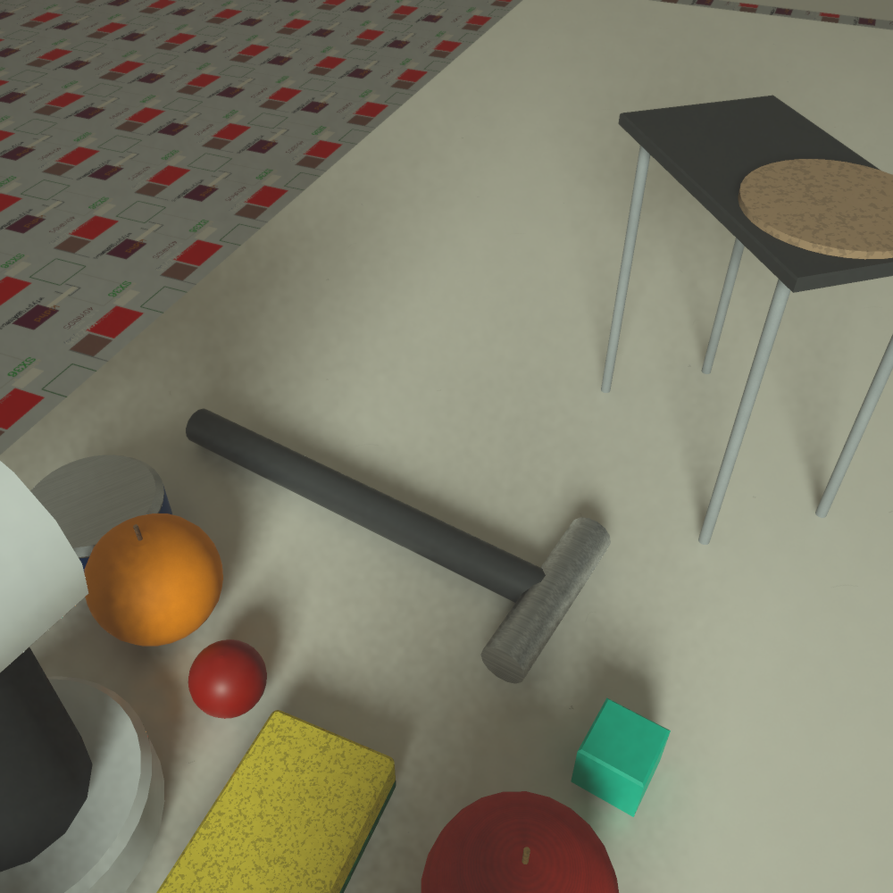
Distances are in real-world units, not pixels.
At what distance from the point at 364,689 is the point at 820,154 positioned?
38.9 cm

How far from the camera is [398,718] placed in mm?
456

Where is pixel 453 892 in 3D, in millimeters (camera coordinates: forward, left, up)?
(331, -3, -171)

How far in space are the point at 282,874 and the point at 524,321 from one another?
0.471 metres

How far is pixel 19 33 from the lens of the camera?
12.029ft

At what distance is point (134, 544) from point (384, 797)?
0.183 meters

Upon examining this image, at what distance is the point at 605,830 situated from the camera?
413 mm

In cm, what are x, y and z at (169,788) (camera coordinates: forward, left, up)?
(42.8, 13.7, -16.9)

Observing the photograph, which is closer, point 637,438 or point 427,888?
point 427,888

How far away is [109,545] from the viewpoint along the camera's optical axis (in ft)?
1.501

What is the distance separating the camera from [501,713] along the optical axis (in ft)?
1.502

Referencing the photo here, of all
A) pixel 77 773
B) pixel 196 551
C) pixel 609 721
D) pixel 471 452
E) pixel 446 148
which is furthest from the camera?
pixel 446 148

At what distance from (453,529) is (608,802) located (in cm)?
17.4

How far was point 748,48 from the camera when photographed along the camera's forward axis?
1195 millimetres

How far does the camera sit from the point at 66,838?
14.79 inches

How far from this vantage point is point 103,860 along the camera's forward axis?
1.213 feet

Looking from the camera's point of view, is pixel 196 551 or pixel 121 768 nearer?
pixel 121 768
